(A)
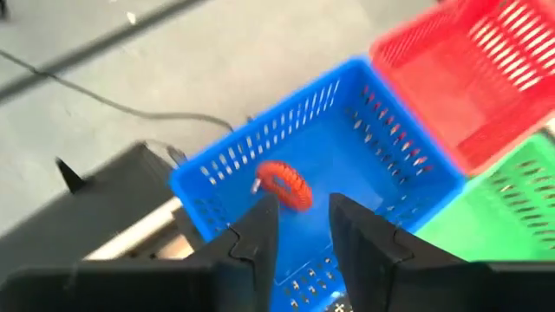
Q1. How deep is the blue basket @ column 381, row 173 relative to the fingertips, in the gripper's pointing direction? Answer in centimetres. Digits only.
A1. 11.6

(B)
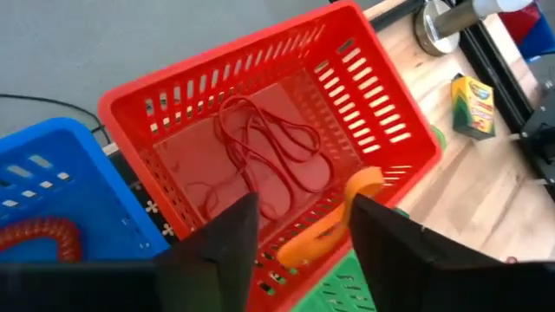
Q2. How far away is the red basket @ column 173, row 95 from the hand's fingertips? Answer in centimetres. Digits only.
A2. 7.9

